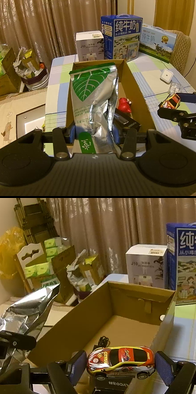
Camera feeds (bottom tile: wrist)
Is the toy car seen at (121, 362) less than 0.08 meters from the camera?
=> no
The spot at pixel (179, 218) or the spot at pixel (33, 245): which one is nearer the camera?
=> spot at pixel (179, 218)
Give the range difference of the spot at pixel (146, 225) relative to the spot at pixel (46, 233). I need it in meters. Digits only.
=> -0.45
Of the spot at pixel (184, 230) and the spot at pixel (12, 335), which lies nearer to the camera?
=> spot at pixel (12, 335)
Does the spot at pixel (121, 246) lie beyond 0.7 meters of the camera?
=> yes
